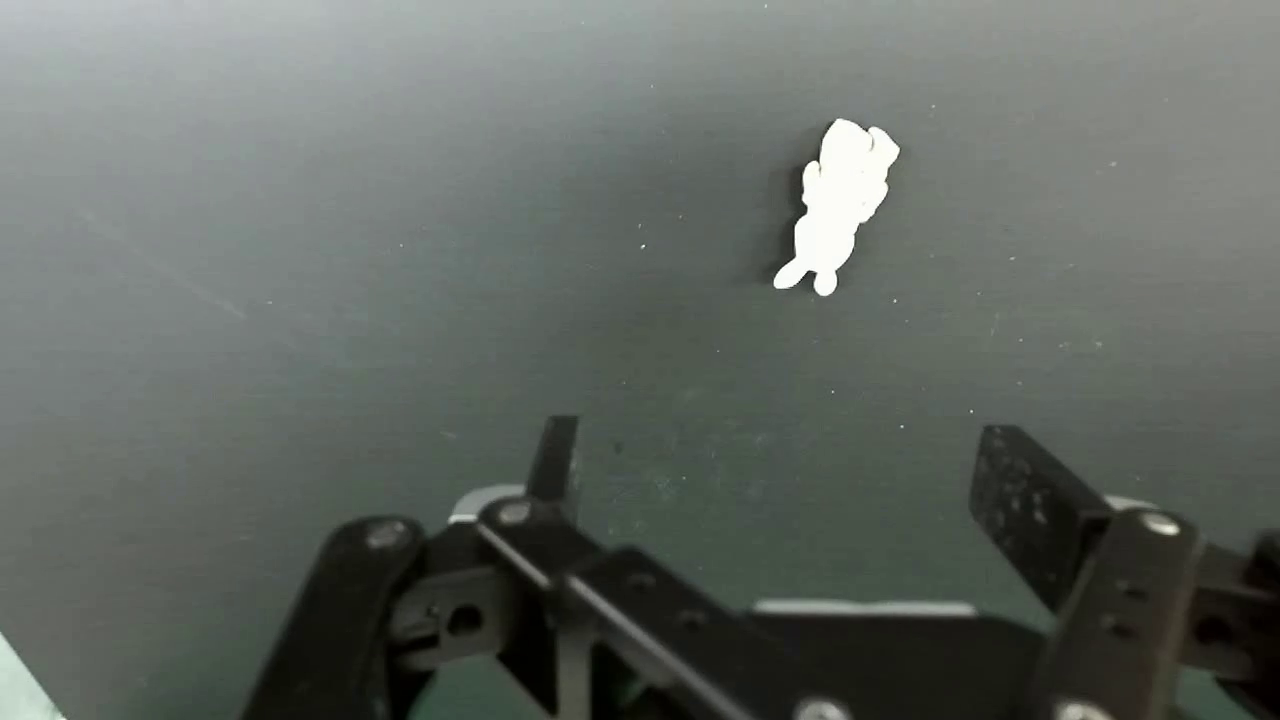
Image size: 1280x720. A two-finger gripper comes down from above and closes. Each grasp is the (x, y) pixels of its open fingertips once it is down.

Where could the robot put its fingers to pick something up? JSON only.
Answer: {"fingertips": [[790, 151], [861, 254]]}

